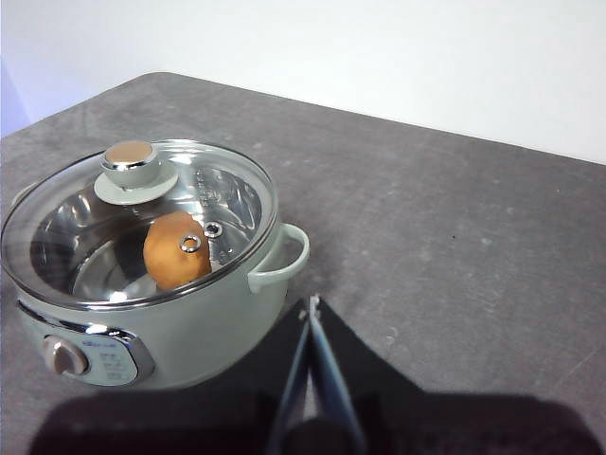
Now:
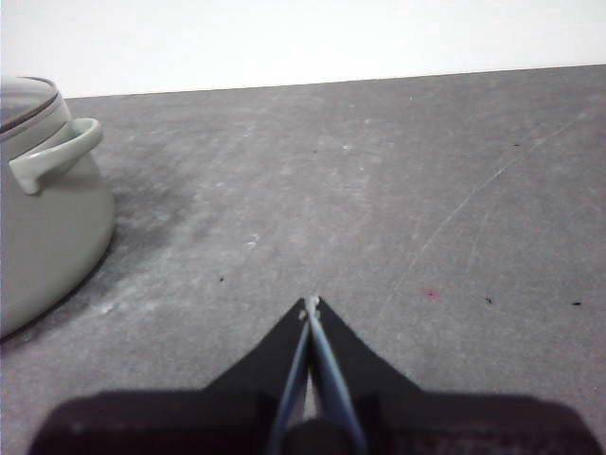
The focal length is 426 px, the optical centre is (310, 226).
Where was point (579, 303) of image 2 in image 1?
out of view
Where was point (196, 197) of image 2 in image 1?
[344, 263]
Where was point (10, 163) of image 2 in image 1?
[249, 274]
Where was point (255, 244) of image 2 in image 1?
[393, 340]
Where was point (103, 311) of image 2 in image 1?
hidden
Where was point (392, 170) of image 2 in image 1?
[527, 289]
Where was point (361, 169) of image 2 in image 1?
[497, 277]
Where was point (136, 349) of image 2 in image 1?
hidden
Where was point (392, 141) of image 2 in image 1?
[531, 248]
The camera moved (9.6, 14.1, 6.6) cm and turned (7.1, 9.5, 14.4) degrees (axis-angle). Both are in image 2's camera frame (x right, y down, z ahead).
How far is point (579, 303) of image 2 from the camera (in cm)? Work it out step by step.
Same point in image 1: out of view, so can't triangulate
Depth ≈ 27.4 cm
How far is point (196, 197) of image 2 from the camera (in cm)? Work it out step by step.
Same point in image 1: (344, 263)
Lens distortion: small
Without the rotation = (344, 263) rotated by (-7.1, -9.5, -14.4) degrees = (289, 316)
Disparity in y = 316 - 197 = 119 px
Pixels from centre = 316 - 226 = 90 px
Depth = (focal length · move down - pixels from centre · move ahead) / disparity = (426 · 14.1 - 90 · 6.6) / 119 = (6006.6 - 594) / 119 = 5412.6 / 119 = 45.5 cm
